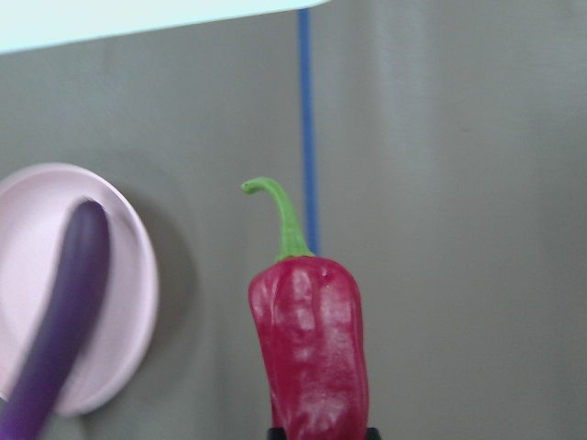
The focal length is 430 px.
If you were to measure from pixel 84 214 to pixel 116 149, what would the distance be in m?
0.07

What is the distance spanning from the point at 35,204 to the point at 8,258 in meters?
0.06

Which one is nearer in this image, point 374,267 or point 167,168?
point 374,267

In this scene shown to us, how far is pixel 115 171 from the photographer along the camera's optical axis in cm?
38.6

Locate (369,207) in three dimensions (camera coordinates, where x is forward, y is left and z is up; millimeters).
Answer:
(329, -58, 11)

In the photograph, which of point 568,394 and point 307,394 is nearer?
point 307,394

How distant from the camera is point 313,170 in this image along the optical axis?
13.53 inches

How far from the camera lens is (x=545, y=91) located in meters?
0.31

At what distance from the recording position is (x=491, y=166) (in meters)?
0.31

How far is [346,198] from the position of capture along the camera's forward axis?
33.4 cm

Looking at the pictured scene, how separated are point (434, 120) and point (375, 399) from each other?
214 mm

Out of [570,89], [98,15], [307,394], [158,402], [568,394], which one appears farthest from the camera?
[98,15]

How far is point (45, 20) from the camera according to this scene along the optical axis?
16.98 inches

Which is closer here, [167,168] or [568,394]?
[568,394]

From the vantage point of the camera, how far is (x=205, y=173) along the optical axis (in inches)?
14.34

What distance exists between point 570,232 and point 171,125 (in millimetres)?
326

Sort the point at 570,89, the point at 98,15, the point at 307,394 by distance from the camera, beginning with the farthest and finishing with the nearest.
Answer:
the point at 98,15, the point at 570,89, the point at 307,394

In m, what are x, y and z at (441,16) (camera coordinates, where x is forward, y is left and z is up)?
(0.336, -0.117, 0.162)

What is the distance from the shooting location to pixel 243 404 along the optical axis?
1.094ft

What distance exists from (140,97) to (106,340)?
0.714ft

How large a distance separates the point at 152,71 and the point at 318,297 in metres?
0.34

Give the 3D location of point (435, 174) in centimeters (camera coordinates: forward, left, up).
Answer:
(32.0, -10.6, 3.6)

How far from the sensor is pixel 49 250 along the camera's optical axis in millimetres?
387
